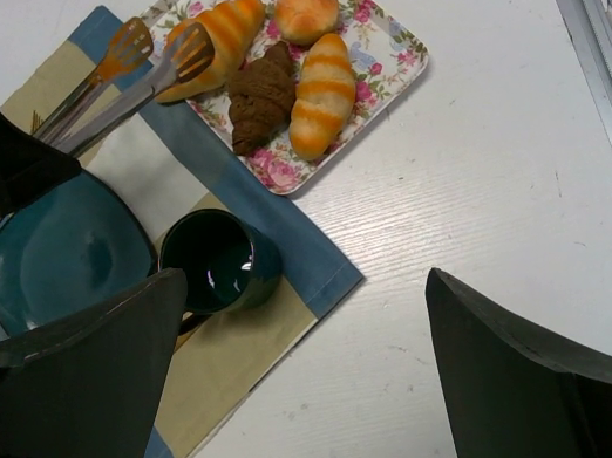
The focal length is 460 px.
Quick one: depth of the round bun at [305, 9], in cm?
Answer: ~46.4 centimeters
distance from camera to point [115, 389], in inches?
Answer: ~4.0 inches
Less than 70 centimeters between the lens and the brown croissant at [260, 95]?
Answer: Yes
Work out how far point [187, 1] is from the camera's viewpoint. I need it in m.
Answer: ~0.551 meters
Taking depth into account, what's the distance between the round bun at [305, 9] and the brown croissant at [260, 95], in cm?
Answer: ~10.3 centimeters
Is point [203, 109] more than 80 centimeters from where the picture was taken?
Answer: No
